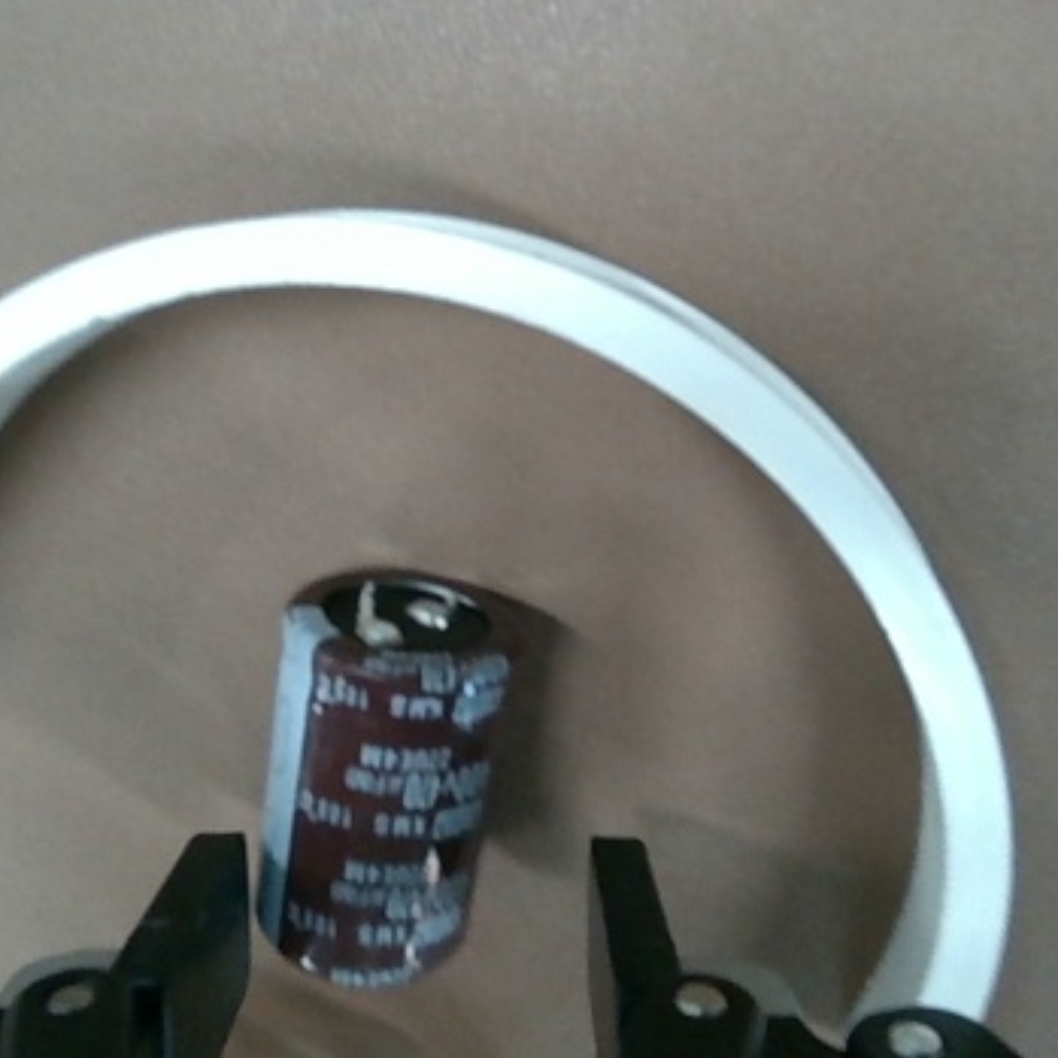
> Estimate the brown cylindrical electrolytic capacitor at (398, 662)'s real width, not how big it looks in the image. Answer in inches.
about 1.0 inches
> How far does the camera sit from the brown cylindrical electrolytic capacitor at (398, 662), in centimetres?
about 13.7 centimetres
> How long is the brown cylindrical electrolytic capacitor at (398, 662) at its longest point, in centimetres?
about 5.2 centimetres
